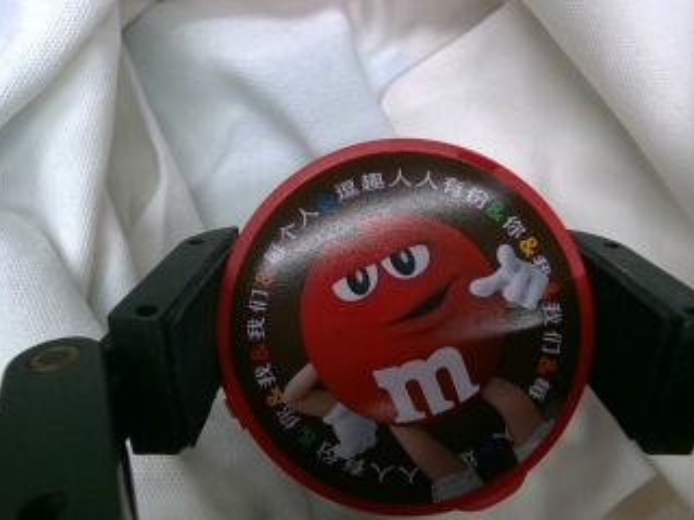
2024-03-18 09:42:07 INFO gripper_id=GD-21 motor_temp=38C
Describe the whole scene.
Two dark gripper jaws are on either side of a round red container with a red M&M's cartoon character on its lid. Chinese characters and colourful ampersands run around the lid's edge. Crumpled pale fabric fills the background.
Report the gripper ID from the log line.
GD-21
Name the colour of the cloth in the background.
White
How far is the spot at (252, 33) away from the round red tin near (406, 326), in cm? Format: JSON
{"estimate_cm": 13.1}
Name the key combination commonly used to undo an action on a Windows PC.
Ctrl+Z
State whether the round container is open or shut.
The round container is shut.
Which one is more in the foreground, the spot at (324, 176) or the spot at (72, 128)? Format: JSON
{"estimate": "spot at (324, 176)"}
